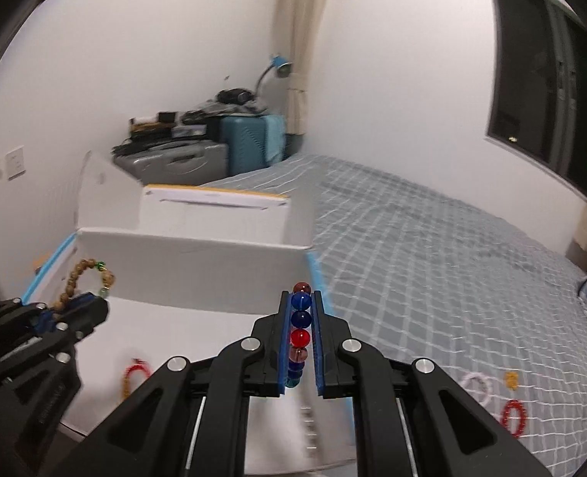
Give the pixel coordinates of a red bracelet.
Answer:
(513, 416)

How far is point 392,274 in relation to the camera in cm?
48.5

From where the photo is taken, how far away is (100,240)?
24.3cm

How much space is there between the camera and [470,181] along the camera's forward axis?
0.895m

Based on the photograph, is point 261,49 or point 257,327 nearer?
point 257,327

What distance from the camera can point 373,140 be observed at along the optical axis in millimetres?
1087

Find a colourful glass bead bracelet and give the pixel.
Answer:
(300, 336)

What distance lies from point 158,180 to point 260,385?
800 millimetres

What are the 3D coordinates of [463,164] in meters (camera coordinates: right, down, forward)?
(0.815, -0.362, 0.887)

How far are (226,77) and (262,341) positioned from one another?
1289 mm

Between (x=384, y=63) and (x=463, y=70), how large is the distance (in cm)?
41.6

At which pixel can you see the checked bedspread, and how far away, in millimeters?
(431,279), 497 millimeters

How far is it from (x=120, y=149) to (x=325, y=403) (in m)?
0.937

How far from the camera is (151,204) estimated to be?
45.9 cm

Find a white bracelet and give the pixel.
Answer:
[478,387]

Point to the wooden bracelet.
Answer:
(74, 276)

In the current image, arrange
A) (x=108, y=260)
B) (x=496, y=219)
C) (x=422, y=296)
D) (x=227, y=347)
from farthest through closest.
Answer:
(x=496, y=219), (x=422, y=296), (x=108, y=260), (x=227, y=347)

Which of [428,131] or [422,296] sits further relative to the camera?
[428,131]

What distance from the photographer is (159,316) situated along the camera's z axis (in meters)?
0.291

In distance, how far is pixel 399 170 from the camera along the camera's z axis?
3.531ft

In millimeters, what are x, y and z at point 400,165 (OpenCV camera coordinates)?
(535, -368, 1064)

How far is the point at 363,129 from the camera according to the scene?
1090 mm
